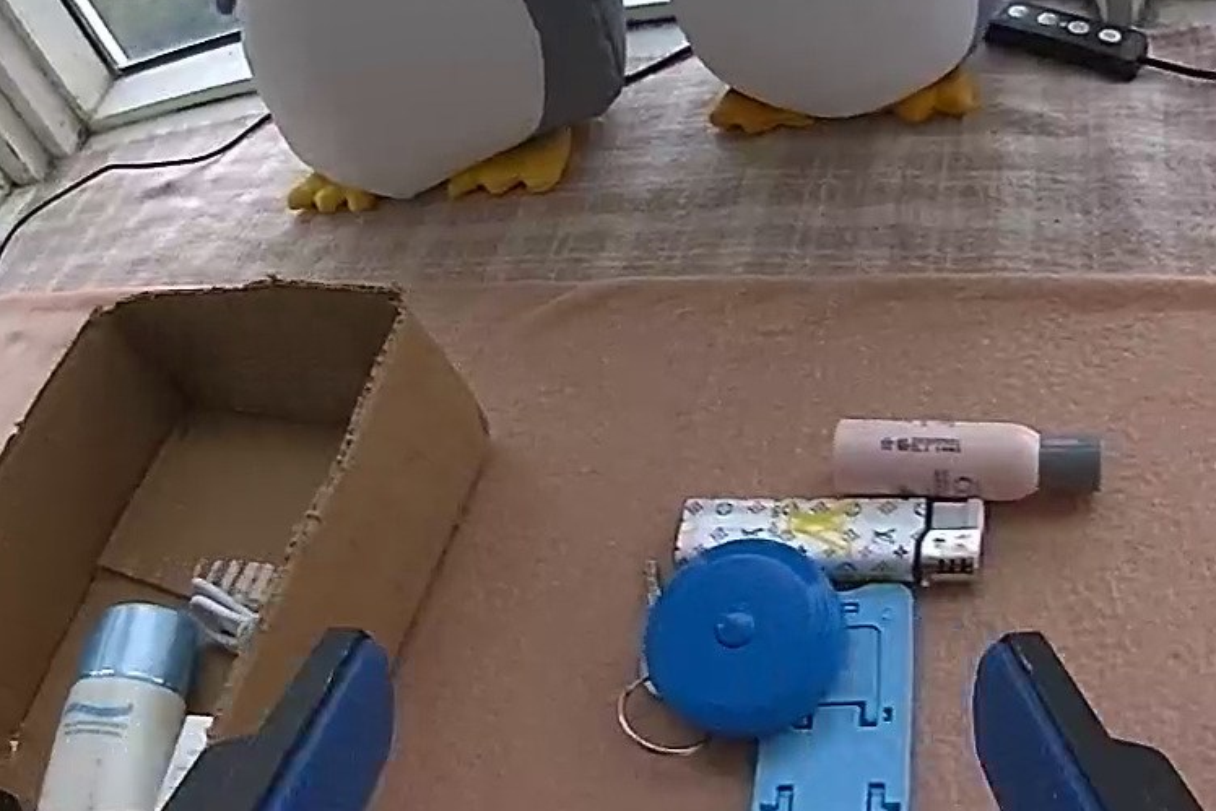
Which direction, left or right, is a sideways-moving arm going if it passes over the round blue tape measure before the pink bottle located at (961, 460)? right
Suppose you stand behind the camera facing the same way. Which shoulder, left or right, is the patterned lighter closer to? right
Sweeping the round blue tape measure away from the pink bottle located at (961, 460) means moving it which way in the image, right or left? left
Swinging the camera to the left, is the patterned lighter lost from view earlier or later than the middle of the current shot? earlier
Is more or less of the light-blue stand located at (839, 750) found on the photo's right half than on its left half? more
